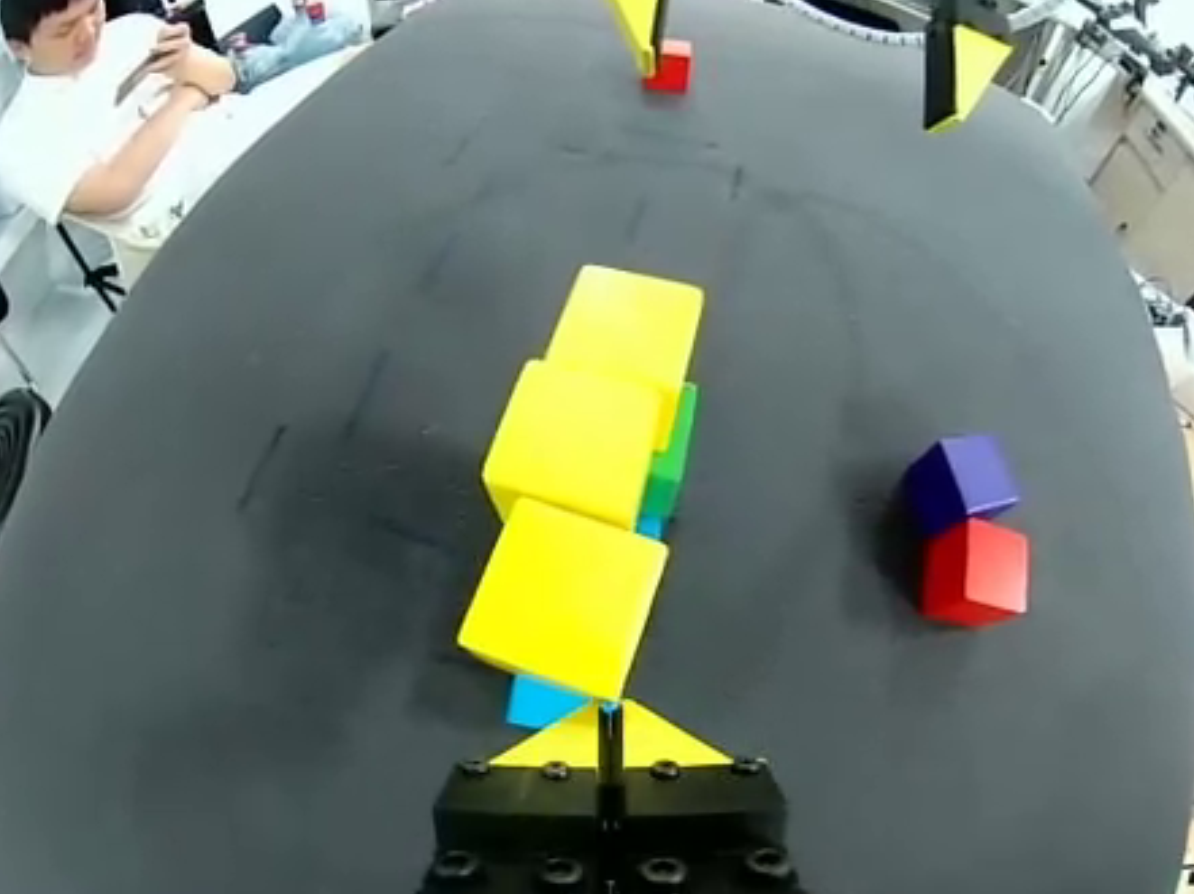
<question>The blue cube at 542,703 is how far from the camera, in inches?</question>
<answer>Approximately 5.8 in</answer>
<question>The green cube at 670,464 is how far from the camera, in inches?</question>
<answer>Approximately 5.7 in</answer>
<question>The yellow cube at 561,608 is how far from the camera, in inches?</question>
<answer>Approximately 3.9 in</answer>
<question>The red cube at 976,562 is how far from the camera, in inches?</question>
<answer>Approximately 6.6 in</answer>
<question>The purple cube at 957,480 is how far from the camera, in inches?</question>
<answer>Approximately 7.0 in</answer>
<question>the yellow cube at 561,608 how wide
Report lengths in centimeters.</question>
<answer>Approximately 3.0 cm</answer>
